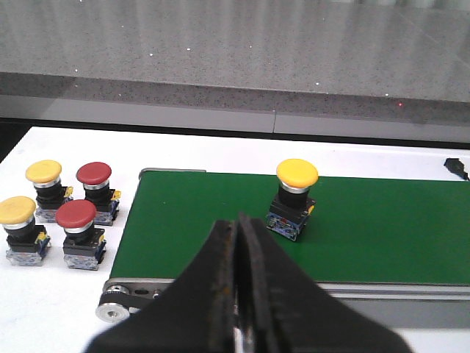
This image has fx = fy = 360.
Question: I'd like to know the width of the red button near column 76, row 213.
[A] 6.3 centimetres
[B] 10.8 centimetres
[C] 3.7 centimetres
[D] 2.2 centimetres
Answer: C

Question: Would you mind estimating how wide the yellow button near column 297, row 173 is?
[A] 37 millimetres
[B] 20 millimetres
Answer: A

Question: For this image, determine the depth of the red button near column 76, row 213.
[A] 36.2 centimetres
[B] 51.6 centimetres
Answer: A

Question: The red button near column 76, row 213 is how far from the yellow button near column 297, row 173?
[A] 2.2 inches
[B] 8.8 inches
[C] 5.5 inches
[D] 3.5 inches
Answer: B

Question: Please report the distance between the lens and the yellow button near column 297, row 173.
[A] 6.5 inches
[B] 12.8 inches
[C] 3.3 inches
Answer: B

